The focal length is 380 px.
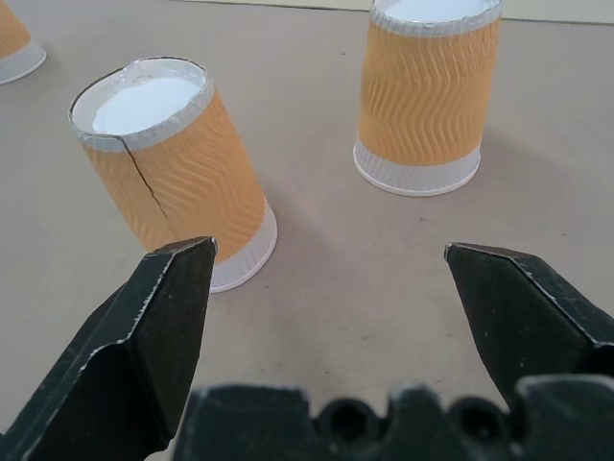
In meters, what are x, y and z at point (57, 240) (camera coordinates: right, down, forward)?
(-0.141, 0.006, 0.216)

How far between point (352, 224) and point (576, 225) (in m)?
0.109

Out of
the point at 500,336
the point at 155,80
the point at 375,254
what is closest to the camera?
the point at 500,336

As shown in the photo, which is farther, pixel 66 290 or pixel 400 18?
pixel 66 290

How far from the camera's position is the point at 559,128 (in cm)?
23.1

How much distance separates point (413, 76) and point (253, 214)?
0.094m

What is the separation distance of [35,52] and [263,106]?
0.259 metres

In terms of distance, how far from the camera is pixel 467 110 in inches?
6.87

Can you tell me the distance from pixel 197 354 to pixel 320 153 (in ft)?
0.578

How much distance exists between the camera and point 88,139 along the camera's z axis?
132 millimetres

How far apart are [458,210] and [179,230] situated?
13.9 cm

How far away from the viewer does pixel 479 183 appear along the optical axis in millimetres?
209

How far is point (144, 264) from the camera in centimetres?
7.4

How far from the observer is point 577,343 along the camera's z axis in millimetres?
61

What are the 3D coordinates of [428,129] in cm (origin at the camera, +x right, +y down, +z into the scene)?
(6.0, -4.8, 17.9)

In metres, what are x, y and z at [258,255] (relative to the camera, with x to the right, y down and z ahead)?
(-0.021, 0.013, 0.189)

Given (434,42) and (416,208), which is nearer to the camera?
(434,42)

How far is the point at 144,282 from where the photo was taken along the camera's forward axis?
0.224 ft

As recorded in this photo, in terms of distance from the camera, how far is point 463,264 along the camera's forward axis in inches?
3.83

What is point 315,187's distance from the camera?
221 mm

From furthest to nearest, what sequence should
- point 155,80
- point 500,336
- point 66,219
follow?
1. point 66,219
2. point 155,80
3. point 500,336

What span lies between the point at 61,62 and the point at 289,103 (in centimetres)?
26.0

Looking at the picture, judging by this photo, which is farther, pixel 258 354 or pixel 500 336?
pixel 258 354
